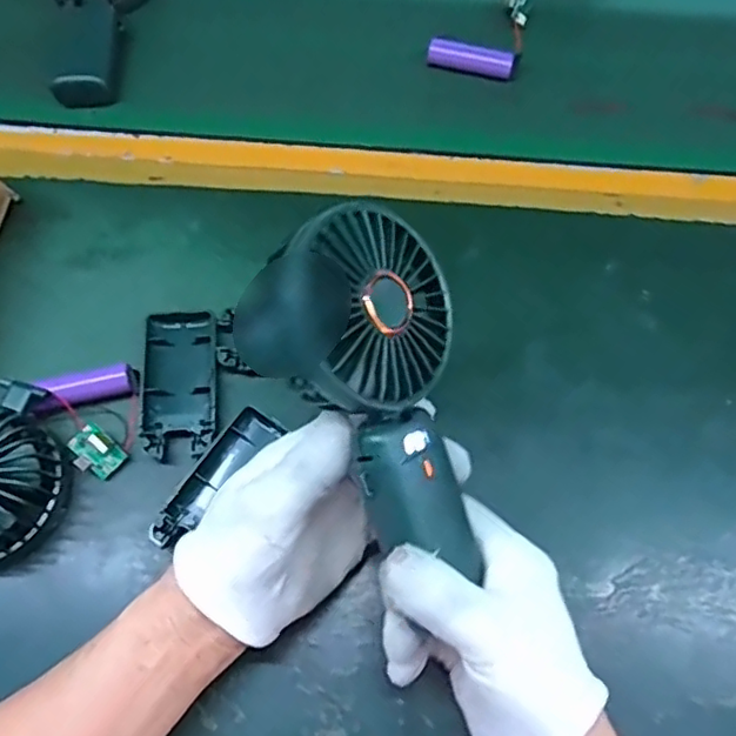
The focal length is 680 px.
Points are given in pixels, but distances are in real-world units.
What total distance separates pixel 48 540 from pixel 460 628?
25.1cm

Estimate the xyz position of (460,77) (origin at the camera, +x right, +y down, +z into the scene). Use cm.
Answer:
(7.3, -23.0, 53.8)

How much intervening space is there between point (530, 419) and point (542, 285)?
96 mm

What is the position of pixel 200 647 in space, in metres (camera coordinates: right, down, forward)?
(-0.077, 0.128, 0.312)

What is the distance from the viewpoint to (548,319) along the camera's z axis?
447 mm

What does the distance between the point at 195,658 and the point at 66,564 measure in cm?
12.3

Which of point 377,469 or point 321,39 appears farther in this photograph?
point 321,39

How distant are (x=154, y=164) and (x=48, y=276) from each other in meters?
0.112

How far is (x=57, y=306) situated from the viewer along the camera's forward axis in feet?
1.458

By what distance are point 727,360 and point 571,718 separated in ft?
0.853

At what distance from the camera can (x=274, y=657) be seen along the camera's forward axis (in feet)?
1.215

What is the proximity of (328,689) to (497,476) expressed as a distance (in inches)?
5.98

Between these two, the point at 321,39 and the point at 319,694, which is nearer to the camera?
the point at 319,694

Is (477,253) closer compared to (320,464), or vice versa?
(320,464)

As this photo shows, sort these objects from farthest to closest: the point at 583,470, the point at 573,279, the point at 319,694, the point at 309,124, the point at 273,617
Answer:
1. the point at 309,124
2. the point at 573,279
3. the point at 583,470
4. the point at 319,694
5. the point at 273,617

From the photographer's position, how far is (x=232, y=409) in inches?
16.57

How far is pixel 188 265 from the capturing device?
1.513ft

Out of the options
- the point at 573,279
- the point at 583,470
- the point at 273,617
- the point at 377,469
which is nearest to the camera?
the point at 377,469

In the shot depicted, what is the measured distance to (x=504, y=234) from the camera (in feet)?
1.556

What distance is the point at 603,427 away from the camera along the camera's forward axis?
419mm

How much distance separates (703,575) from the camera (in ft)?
1.257

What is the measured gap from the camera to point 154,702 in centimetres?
30.9

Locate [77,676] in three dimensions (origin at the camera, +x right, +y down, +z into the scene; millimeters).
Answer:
(-131, 139, 307)
